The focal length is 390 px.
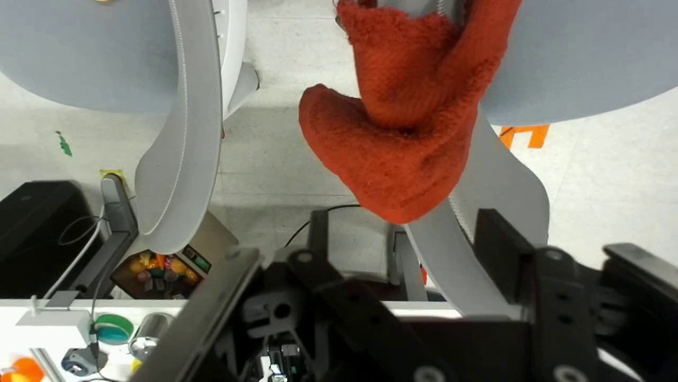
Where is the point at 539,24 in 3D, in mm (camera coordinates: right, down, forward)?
(318, -263, 614)

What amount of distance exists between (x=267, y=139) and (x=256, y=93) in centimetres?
16.0

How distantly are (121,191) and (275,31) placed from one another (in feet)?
2.70

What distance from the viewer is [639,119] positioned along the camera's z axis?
48.15 inches

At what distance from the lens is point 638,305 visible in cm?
10.7

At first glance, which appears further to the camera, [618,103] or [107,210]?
[107,210]

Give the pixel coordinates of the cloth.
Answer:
[408,158]

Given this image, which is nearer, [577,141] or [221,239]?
[577,141]

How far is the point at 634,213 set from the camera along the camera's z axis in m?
1.41

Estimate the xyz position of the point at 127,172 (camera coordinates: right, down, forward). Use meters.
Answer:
(-0.760, -0.068, 1.404)

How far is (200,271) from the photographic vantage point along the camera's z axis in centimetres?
130.0

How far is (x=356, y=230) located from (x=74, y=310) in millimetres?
873

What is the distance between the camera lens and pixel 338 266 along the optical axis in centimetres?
151.9

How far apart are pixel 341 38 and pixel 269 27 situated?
0.686ft

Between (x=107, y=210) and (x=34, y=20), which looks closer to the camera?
(x=34, y=20)

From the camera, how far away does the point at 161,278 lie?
4.512ft

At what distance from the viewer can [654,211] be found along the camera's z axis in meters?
1.41

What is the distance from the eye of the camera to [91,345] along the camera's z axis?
0.88 meters
